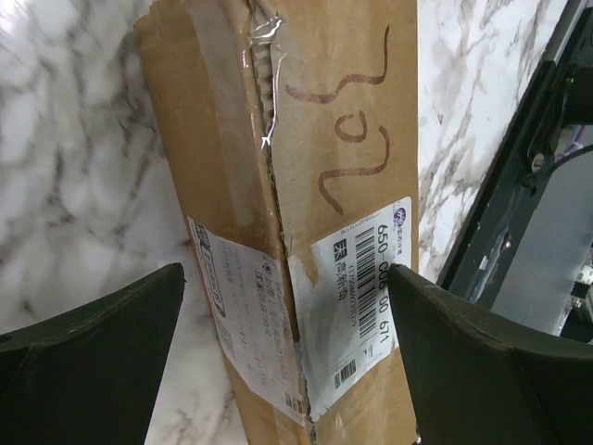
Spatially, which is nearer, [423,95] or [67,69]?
[67,69]

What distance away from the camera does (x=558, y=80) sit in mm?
393

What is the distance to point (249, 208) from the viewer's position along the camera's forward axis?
0.353 ft

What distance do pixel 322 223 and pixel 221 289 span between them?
55mm

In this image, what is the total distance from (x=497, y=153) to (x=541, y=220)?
0.197 meters

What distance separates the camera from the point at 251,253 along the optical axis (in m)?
0.116

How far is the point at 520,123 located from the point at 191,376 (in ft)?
1.279

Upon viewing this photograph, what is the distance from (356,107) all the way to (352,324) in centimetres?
7.8

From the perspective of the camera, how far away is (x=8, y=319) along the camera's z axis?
5.07 inches

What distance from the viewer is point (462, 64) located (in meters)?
0.277

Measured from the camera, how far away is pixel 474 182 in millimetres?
338

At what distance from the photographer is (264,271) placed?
0.115m

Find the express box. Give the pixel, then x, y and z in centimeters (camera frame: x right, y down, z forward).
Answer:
(324,138), at (0.8, -2.6, 10.7)

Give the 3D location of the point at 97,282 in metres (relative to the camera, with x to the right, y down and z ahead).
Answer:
(-0.081, 0.022, 0.145)

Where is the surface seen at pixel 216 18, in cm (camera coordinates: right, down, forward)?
(-2.1, -5.2, 9.0)

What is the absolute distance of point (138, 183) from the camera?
0.480 ft

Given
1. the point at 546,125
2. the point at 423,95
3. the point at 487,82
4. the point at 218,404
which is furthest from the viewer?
the point at 546,125
